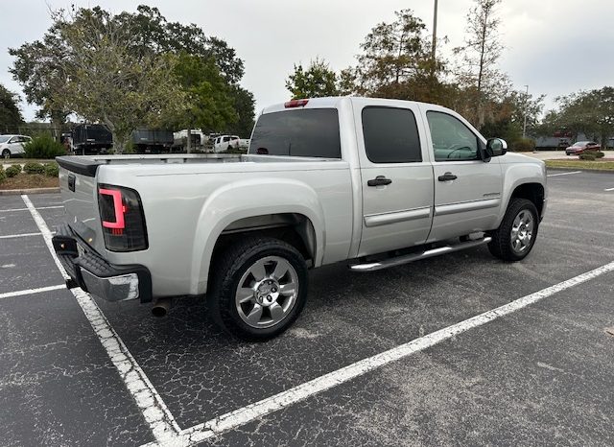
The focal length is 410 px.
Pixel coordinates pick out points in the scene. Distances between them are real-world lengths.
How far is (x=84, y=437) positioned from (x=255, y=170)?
6.07ft

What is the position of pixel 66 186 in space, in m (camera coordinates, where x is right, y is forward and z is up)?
(-1.96, 3.34, 0.30)

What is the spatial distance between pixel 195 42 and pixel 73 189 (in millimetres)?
41720

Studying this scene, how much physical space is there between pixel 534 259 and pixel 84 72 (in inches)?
547

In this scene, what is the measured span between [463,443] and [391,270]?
2802 millimetres

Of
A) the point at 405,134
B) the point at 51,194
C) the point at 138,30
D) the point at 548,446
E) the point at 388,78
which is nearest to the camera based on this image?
the point at 548,446

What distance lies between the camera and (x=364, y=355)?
295 cm

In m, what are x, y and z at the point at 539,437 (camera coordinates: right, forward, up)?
(1.22, 2.14, -1.12)

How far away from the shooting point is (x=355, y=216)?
341 cm

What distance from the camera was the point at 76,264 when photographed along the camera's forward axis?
276 centimetres

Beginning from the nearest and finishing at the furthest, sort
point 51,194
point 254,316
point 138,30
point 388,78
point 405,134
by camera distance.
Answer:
point 254,316, point 405,134, point 51,194, point 388,78, point 138,30

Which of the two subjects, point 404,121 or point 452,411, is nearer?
point 452,411

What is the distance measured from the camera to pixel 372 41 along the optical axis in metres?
19.4

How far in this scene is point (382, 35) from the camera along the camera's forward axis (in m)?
19.1

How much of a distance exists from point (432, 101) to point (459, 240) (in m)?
13.2

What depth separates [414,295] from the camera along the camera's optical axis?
4074mm

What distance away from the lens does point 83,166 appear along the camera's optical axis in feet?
8.82

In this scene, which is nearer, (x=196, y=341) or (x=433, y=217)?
(x=196, y=341)

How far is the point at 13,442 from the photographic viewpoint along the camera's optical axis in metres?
2.10

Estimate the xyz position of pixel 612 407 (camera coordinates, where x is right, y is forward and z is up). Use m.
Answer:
(1.78, 2.39, -1.07)

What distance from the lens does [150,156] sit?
173 inches

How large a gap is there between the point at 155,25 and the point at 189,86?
48.9 feet

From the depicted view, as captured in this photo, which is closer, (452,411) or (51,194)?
(452,411)
